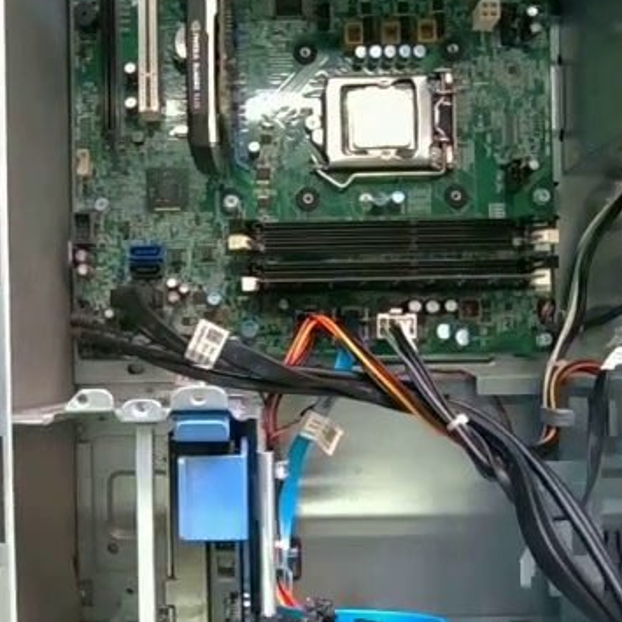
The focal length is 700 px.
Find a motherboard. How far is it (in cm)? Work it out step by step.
Position in the image: (311, 125)
Edge pixels: (74, 150), (551, 150)
Size in the image = 551 - 74 = 477 px
True size ≈ 24.3 cm
Distance from the camera = focal length · true size / size in the image = 700 · 24.3 / 477 = 35.7 cm
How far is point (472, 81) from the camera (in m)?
0.351
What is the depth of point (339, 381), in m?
0.298
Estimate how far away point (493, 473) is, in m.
0.297
